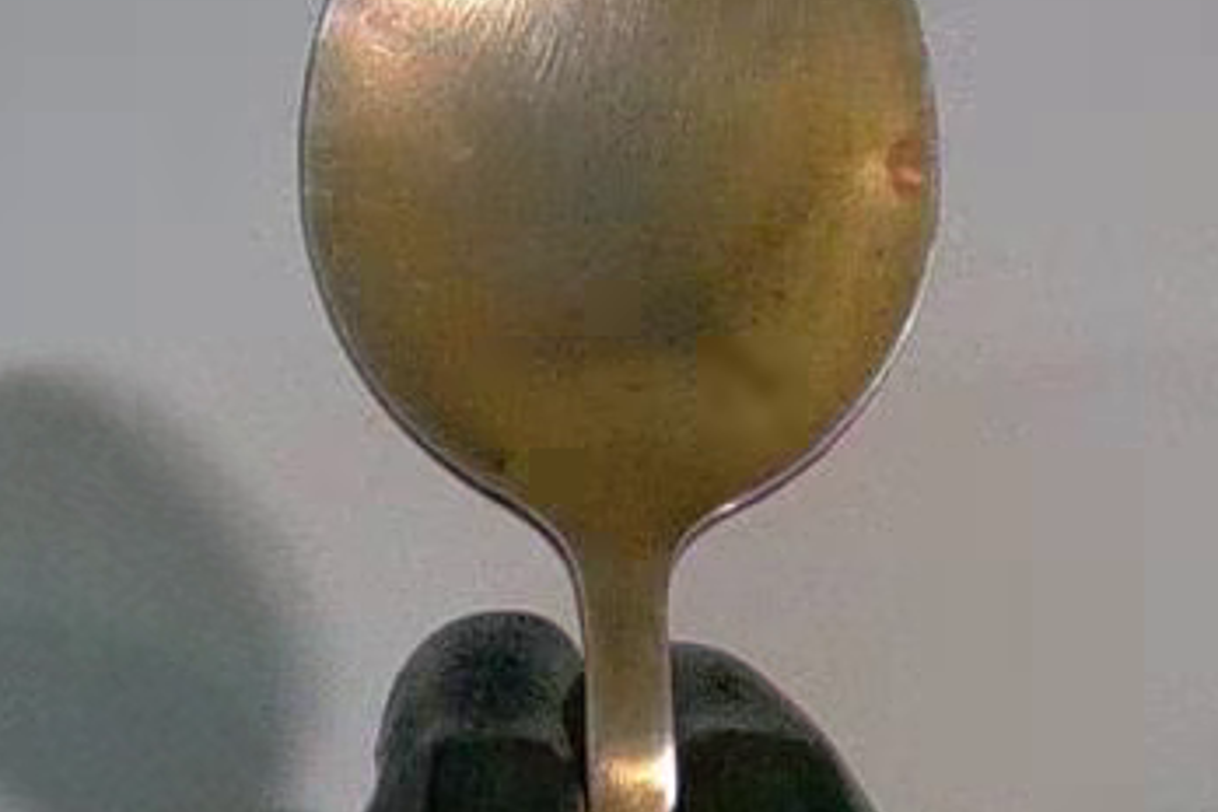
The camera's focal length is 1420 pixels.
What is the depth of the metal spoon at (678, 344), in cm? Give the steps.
Real span ≈ 3.9 cm
Endpoints: (344, 344), (897, 344)
Span in pixels = 897 - 344 = 553 px
Depth = focal length × real span / span in pixels = 1420 × 3.9 / 553 = 10.0 cm
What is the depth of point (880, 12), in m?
0.099
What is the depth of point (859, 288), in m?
0.101
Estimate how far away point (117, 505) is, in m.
0.137
